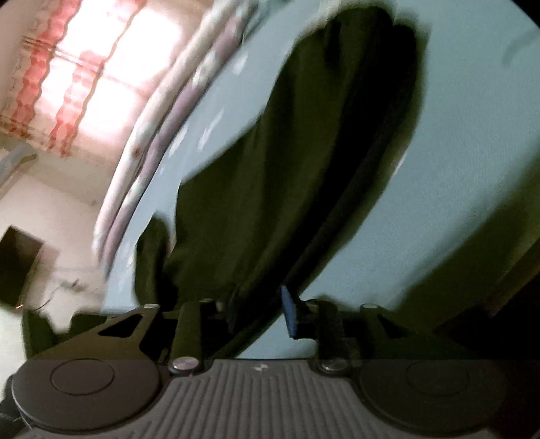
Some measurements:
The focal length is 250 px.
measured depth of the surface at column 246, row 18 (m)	0.803
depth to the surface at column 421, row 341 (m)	0.060
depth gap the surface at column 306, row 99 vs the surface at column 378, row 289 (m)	0.085
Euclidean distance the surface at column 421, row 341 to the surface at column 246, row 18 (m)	1.157
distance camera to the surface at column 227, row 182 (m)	0.315
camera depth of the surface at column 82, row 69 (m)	1.687
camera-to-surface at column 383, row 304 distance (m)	0.139
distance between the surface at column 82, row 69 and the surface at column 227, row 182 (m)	2.741
